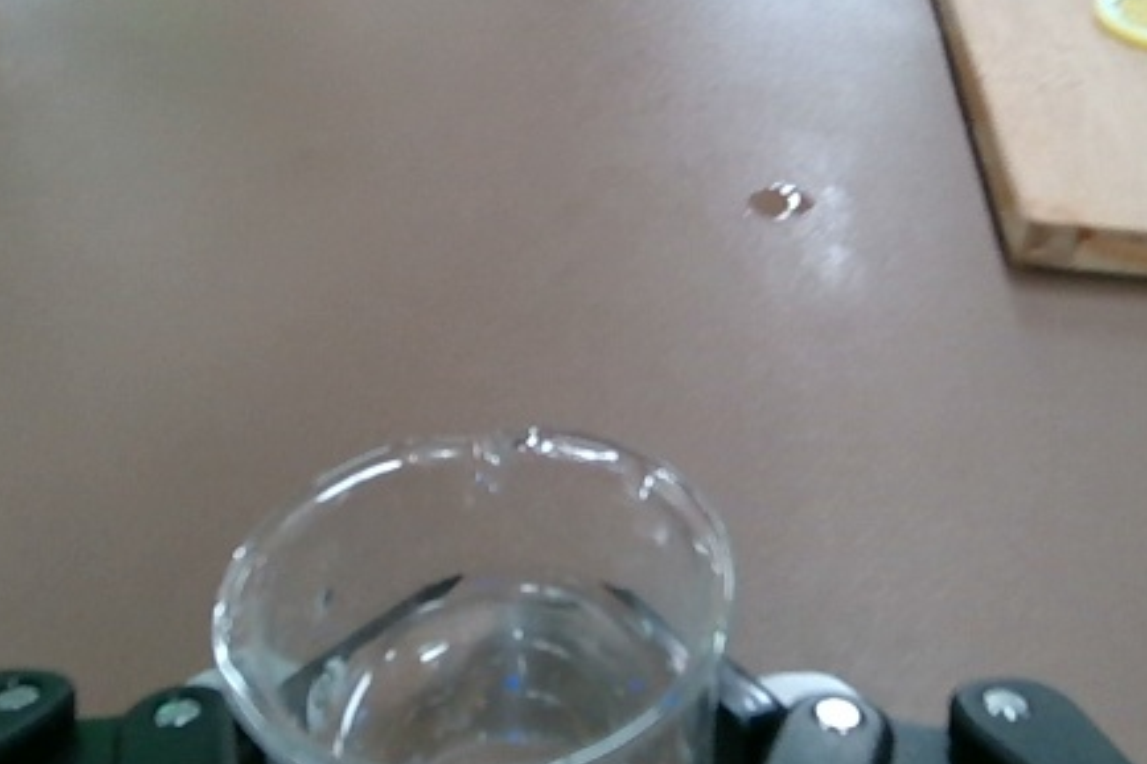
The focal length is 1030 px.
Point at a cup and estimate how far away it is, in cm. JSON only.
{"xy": [471, 638], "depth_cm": 13.9}
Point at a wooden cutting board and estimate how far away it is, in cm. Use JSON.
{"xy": [1135, 162], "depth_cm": 31.0}
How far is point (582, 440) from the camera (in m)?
0.23
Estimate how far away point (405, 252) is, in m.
0.30
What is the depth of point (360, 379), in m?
0.26
